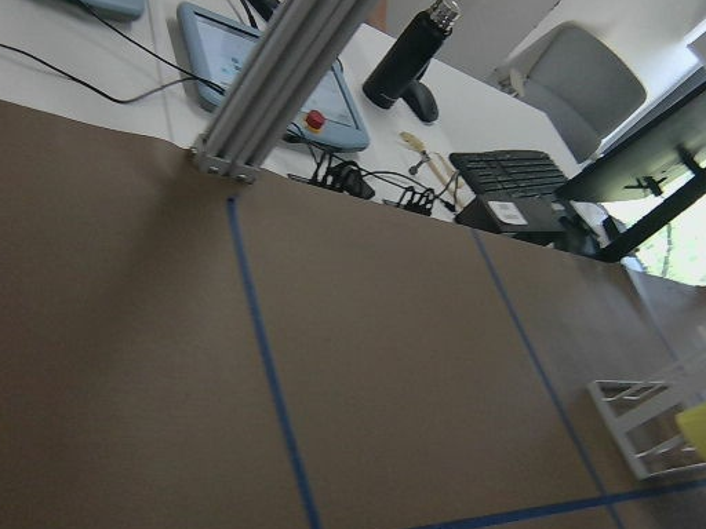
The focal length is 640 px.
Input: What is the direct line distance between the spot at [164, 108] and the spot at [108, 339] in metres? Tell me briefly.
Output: Around 0.446 metres.
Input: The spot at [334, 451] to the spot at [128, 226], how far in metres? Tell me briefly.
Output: Just about 0.264 metres.
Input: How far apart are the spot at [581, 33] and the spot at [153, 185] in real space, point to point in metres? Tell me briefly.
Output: About 2.162 metres.
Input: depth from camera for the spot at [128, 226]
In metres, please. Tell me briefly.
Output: 0.559 metres or so.
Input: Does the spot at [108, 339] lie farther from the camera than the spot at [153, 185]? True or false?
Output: false
